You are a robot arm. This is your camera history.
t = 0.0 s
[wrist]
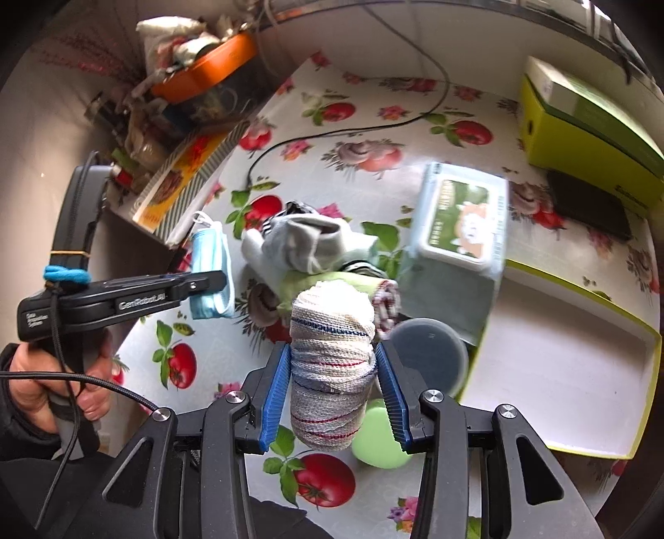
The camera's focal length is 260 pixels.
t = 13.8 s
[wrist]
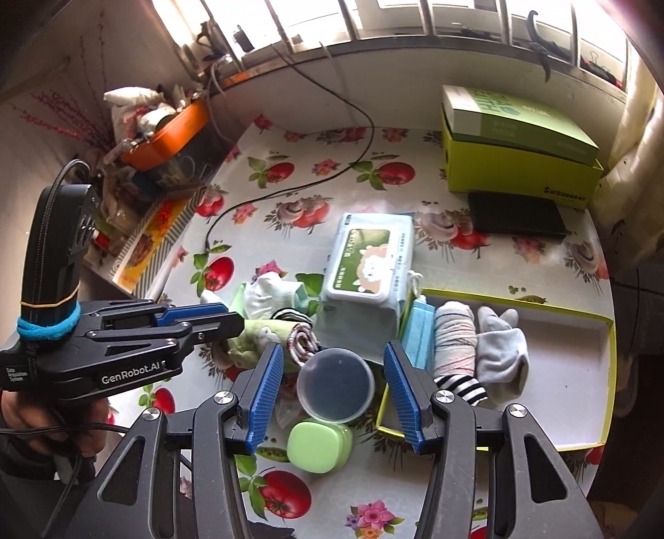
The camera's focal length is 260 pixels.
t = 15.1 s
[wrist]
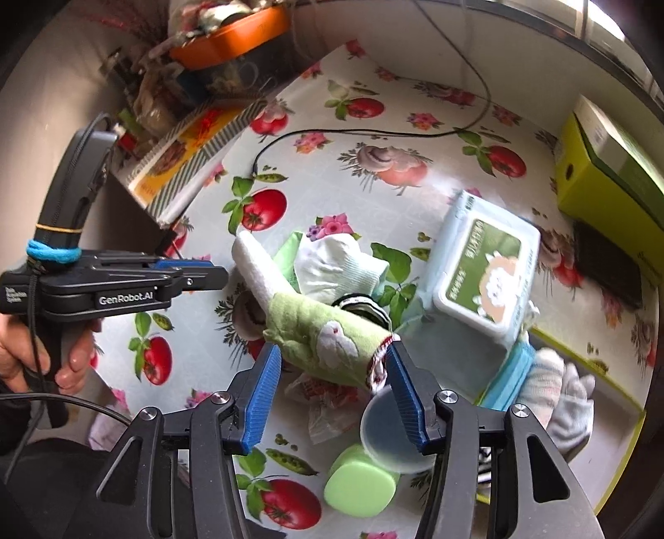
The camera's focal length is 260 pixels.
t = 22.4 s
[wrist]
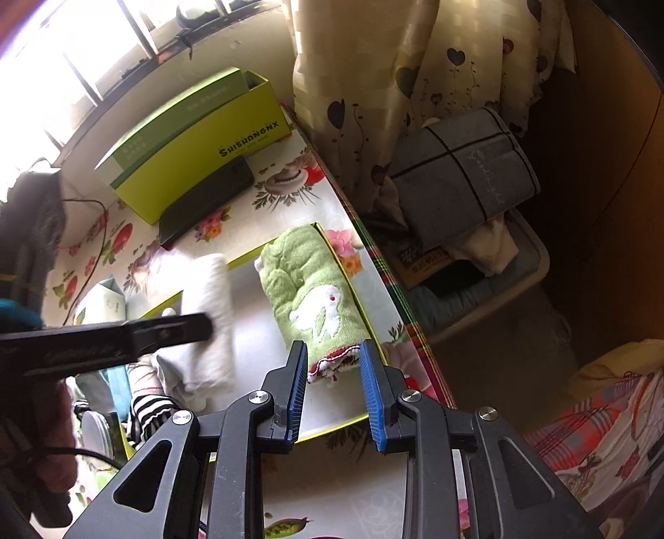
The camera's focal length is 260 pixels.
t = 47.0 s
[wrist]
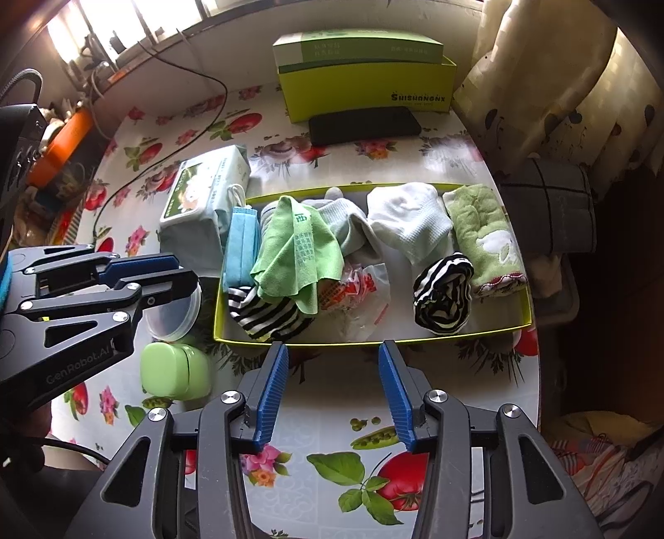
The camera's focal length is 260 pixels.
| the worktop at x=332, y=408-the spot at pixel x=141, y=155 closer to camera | worktop at x=332, y=408 |
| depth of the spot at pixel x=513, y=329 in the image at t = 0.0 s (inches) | 8.1 |
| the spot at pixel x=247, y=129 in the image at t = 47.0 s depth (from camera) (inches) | 14.6 |
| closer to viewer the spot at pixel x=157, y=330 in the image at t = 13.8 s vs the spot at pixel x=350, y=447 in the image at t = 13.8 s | spot at pixel x=157, y=330 in the image at t = 13.8 s |
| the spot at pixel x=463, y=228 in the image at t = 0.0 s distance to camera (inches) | 7.5 |
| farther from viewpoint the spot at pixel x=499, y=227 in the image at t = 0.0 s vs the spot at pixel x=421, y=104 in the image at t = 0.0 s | spot at pixel x=421, y=104 in the image at t = 0.0 s |
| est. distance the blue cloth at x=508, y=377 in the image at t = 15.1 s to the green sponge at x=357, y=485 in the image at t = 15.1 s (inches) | 5.5 |
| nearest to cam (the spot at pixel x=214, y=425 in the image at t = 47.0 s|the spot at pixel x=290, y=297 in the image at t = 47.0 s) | spot at pixel x=214, y=425 in the image at t = 47.0 s |
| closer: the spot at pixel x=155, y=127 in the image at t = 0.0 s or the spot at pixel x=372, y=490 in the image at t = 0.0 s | spot at pixel x=372, y=490 in the image at t = 0.0 s |
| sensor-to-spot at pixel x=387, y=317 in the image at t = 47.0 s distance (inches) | 8.4 |
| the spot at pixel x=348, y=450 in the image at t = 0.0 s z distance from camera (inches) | 8.4 |
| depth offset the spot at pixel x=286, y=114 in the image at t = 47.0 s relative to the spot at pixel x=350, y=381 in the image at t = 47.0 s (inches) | 6.5 |
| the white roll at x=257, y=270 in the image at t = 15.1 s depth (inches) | 9.6 |
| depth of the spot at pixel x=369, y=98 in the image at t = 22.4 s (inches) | 11.5 |
